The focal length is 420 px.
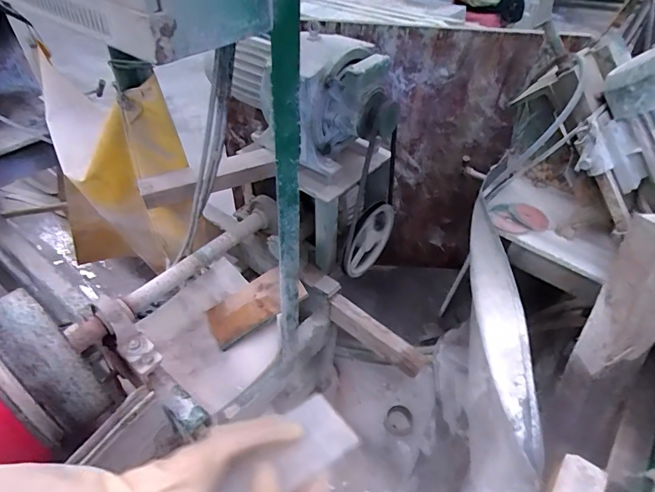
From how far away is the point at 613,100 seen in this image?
0.733 m

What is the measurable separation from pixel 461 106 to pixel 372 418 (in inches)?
38.64

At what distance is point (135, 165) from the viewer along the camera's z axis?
2.912 feet

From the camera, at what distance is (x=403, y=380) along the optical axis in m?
1.389

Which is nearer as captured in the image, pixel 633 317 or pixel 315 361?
pixel 633 317

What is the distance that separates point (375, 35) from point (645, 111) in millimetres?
606

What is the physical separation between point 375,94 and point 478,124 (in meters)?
0.554

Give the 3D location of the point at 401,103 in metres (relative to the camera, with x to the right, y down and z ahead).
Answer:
(0.214, -0.410, 1.199)

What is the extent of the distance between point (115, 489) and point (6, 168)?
3.632 feet

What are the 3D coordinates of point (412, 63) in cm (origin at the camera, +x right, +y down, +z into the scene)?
(22.0, -47.6, 108.9)

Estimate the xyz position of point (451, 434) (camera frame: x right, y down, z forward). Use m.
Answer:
(0.366, 0.558, 1.237)

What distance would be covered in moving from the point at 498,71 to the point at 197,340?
41.31 inches

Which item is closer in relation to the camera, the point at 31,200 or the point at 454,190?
the point at 454,190

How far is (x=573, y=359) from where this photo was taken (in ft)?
2.823

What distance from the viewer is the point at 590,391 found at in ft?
2.668

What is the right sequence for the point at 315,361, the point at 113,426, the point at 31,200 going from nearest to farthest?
the point at 113,426 → the point at 315,361 → the point at 31,200

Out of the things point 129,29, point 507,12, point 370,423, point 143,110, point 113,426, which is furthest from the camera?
point 507,12

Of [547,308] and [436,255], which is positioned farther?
[436,255]

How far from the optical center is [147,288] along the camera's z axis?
0.837m

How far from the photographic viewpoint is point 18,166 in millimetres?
1106

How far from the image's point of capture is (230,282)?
1.145m

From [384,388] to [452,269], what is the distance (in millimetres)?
566

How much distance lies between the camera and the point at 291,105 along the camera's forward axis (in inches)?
22.69
